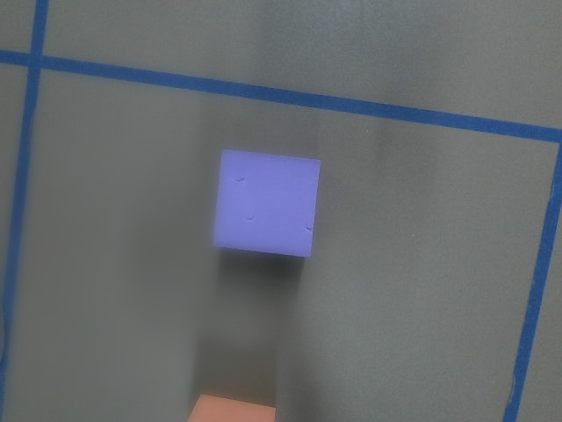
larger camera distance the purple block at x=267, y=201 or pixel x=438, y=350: pixel x=438, y=350
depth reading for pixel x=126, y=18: 30.5 centimetres
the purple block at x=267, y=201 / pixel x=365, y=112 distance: 11.0 centimetres
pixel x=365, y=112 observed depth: 30.0 centimetres
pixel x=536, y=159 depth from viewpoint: 29.5 centimetres
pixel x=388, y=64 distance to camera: 29.7 centimetres
